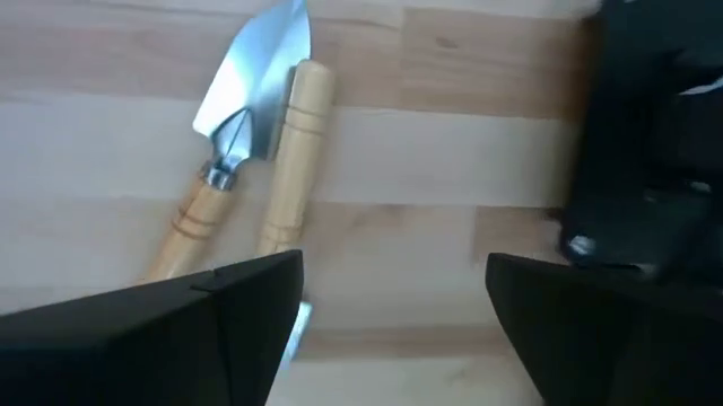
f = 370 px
### depth of point (610, 308)
6.3 cm

### What is the distance between point (530, 235) and point (540, 70), measured point to point?
7.9 cm

### Which is closer to the camera if you compare point (530, 235) and point (111, 356)?
point (111, 356)

### Determine whether point (540, 70) is positioned at a distance of less than 40 cm from the camera.
yes

### How far apart, point to point, are point (111, 356) and point (435, 327)?
17.1 cm

